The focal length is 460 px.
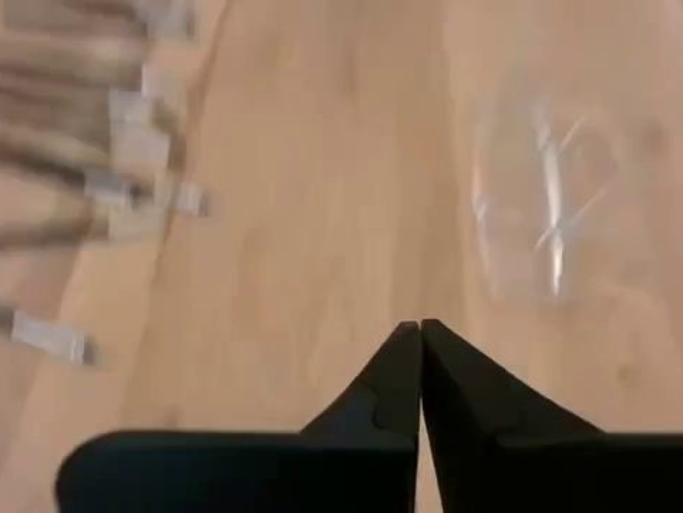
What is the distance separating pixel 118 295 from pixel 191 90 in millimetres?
151

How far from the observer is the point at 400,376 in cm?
7.3

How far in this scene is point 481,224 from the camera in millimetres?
299

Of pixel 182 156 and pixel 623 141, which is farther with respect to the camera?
pixel 623 141

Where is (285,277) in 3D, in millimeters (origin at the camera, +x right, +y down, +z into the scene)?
(-32, 12, 274)

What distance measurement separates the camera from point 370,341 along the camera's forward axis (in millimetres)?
262

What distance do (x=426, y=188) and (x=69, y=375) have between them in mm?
233

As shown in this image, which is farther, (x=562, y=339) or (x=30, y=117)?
(x=30, y=117)

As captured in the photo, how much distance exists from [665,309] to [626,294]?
0.088ft

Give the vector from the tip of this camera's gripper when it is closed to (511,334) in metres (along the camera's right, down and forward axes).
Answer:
(0.085, 0.028, 0.161)

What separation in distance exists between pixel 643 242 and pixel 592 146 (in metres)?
0.083

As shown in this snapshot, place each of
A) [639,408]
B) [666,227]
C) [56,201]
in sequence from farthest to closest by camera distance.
1. [666,227]
2. [56,201]
3. [639,408]

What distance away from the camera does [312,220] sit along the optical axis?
0.954 ft

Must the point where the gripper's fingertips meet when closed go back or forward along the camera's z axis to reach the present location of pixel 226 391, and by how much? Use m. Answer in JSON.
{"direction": "forward", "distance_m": 0.137}

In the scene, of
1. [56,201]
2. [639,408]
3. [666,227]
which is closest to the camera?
[639,408]

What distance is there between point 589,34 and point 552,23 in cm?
3.4

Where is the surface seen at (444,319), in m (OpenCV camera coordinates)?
(0.062, 0.038, 0.270)

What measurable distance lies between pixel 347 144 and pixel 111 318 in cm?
18.0

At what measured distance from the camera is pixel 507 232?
298mm

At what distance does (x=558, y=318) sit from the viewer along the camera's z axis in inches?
10.87

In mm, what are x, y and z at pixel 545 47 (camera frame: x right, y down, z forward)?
(172, -175, 375)

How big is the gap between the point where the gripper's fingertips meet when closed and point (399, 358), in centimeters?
2.8

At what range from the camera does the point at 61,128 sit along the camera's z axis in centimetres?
30.2

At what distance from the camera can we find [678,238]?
307 millimetres

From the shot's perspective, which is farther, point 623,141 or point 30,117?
point 623,141

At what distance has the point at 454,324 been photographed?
27.0 cm

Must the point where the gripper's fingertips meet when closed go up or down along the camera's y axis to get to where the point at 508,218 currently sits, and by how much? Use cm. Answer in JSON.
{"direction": "up", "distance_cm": 4.4}
